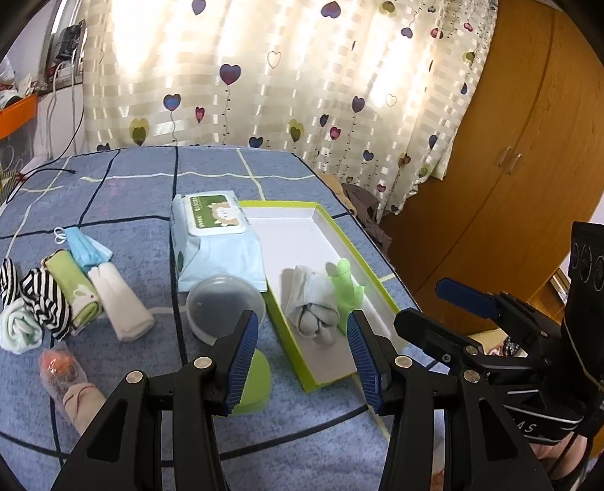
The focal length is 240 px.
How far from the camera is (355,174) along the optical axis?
981 millimetres

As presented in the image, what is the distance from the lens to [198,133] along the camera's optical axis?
0.573m

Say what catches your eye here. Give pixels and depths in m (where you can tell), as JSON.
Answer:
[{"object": "clear round lidded tub", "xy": [224, 306]}, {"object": "blue mask", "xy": [86, 247]}, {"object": "grey rolled sock", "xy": [312, 306], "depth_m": 0.243}, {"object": "green roll", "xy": [75, 284]}, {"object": "light green cloth", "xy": [347, 284], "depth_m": 0.301}, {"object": "wooden wardrobe", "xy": [516, 150]}]

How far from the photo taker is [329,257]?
0.374m

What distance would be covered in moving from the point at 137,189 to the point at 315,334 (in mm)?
388

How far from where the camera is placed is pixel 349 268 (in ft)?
1.060

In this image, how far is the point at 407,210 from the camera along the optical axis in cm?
105.1

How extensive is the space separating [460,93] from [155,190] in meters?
1.071

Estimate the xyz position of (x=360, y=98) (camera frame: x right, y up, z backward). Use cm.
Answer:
(21.2, 54.2, -73.9)

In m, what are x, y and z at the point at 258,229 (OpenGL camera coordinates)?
(-0.067, 0.025, -0.367)

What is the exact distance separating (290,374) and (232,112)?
67.4 centimetres

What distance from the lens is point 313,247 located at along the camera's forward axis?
383 mm

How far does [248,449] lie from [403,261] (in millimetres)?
1111

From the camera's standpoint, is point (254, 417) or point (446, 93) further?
point (446, 93)

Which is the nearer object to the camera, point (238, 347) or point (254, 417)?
point (238, 347)

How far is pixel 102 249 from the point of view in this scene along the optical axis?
22.4cm

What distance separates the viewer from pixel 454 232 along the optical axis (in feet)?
2.841

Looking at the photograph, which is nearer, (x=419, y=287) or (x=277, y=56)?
(x=277, y=56)
